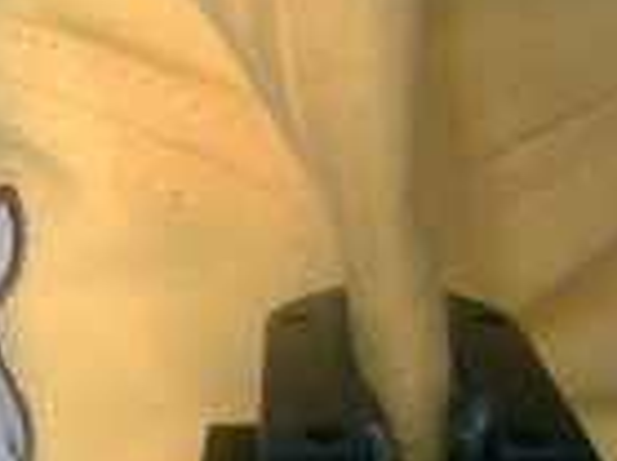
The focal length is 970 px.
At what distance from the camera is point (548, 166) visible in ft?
0.536

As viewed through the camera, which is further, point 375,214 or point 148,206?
point 148,206

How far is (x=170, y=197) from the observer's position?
141mm

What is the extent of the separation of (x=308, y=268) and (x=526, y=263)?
1.64 inches

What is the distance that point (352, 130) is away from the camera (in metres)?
0.088

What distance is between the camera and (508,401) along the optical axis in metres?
0.087

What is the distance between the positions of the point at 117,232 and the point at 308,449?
7.3 centimetres

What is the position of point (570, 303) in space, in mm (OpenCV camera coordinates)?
(44, 13, 163)

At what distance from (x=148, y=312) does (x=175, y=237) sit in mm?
12

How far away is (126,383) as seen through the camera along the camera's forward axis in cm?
14.6

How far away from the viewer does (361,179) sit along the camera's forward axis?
3.50 inches

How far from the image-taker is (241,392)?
0.140 meters

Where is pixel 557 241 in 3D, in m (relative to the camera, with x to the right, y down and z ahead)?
(0.041, 0.002, 0.160)

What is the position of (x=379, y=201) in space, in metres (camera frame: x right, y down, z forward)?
(0.006, -0.002, 0.089)

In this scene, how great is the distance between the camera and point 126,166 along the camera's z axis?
143 millimetres

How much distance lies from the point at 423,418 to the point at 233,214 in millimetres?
56

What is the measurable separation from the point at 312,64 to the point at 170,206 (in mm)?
58

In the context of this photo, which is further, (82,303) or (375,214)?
(82,303)

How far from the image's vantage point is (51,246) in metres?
0.149
